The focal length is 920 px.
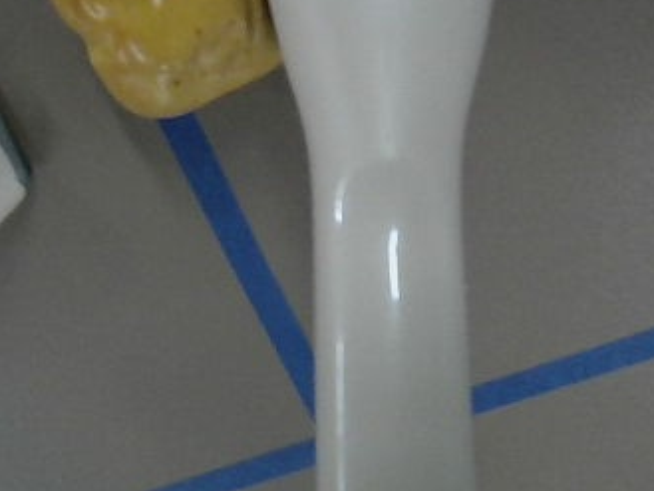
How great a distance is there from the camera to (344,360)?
0.126 meters

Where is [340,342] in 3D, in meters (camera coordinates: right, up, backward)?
(0.002, -0.013, -0.127)

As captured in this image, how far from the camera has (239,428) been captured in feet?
0.930

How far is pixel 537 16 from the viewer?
22.5 centimetres

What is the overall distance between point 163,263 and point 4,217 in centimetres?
4.5

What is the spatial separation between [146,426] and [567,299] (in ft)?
0.432

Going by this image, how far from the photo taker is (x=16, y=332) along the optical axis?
26.8 cm

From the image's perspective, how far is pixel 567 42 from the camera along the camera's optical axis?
0.228 meters

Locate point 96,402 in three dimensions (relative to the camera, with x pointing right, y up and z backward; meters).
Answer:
(-0.070, -0.047, -0.280)

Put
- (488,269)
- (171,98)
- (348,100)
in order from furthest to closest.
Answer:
(488,269)
(171,98)
(348,100)

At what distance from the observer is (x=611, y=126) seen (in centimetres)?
23.8

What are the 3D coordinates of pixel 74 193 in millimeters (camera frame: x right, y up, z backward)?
(-68, 14, -247)

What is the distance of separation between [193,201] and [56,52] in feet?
0.172

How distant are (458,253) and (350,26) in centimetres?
3.5

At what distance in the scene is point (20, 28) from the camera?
0.227m

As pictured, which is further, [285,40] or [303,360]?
[303,360]

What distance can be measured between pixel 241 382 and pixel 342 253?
15.7cm

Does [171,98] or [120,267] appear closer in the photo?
[171,98]

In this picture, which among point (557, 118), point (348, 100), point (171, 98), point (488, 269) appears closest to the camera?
point (348, 100)

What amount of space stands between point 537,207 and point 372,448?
0.139m

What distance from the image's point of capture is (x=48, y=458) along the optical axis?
289 millimetres

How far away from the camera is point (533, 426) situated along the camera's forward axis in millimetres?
282

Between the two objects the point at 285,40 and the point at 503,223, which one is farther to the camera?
the point at 503,223
